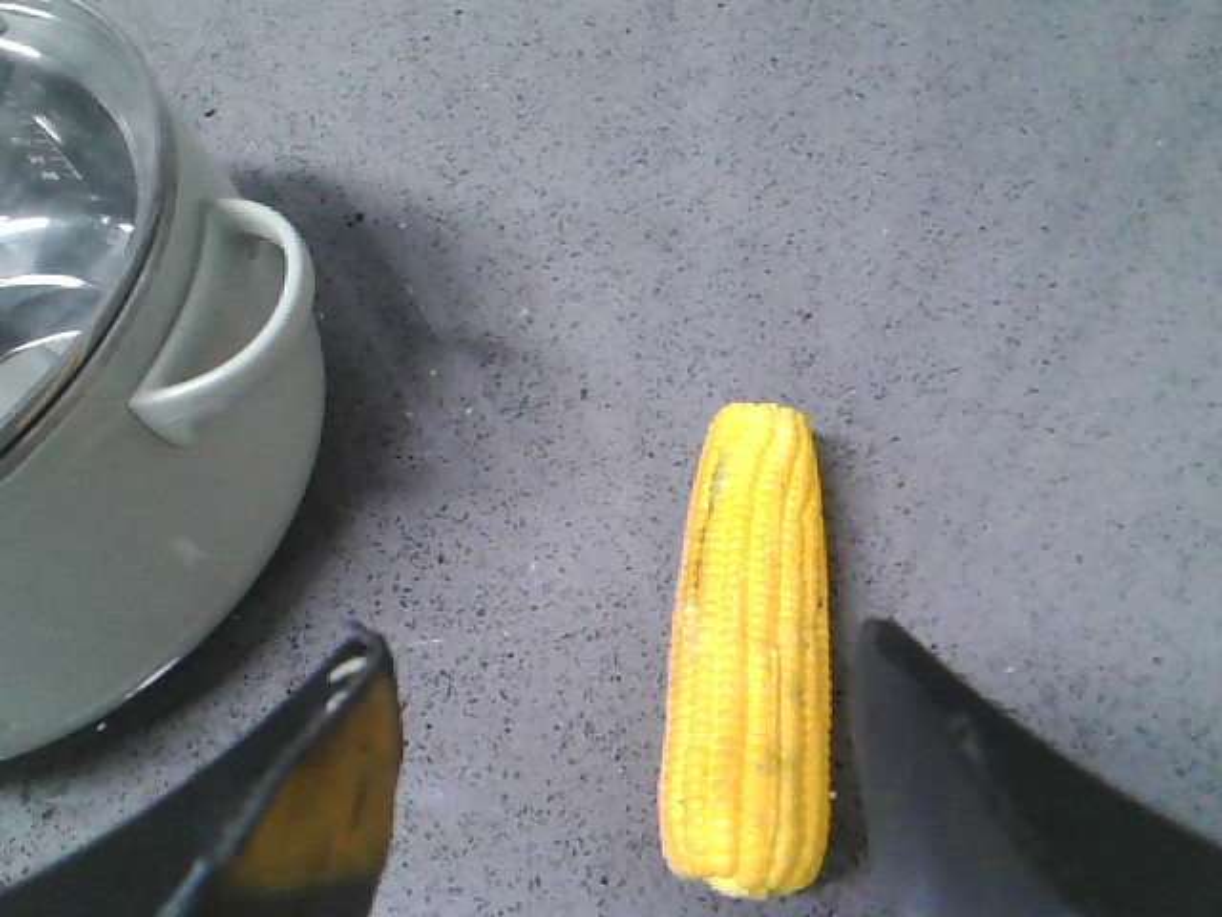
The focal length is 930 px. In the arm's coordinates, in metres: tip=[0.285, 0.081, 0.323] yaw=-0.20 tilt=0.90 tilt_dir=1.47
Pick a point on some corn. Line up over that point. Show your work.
Corn: at (745, 784)
Where the gripper would land: (698, 856)
Gap right in the picture: about 0.015 m
Gap up in the picture: about 0.017 m
Picture right, in the arm's axes = (cos(yaw), sin(yaw)) = (cos(-0.20), sin(-0.20)) = (0.980, -0.199)
Picture up, in the arm's axes = (-sin(yaw), cos(yaw)) = (0.199, 0.980)
Move = gap right * picture right + gap up * picture up = 0.015 * (0.980, -0.199) + 0.017 * (0.199, 0.980) = (0.018, 0.014) m
New position = tip + move = (0.285, 0.081) + (0.018, 0.014) = (0.303, 0.095) m
Distance to move = sqrt(0.018^2 + 0.014^2) = 0.023 m
Already lined up (within 0.02 m)? 0.023 >= 0.02, so no
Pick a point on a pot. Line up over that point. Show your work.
Pot: at (163, 354)
Where the gripper would land: (698, 856)
Gap right in the picture: about -0.130 m
Gap up in the picture: about 0.119 m
Picture right, in the arm's axes = (cos(yaw), sin(yaw)) = (cos(-0.20), sin(-0.20)) = (0.980, -0.199)
Picture up, in the arm's axes = (-sin(yaw), cos(yaw)) = (0.199, 0.980)
Move = gap right * picture right + gap up * picture up = -0.130 * (0.980, -0.199) + 0.119 * (0.199, 0.980) = (-0.104, 0.142) m
New position = tip + move = (0.285, 0.081) + (-0.104, 0.142) = (0.181, 0.223) m
Distance to move = sqrt((-0.104)^2 + 0.142^2) = 0.176 m
Already lined up (within 0.02 m)? 0.176 >= 0.02, so no
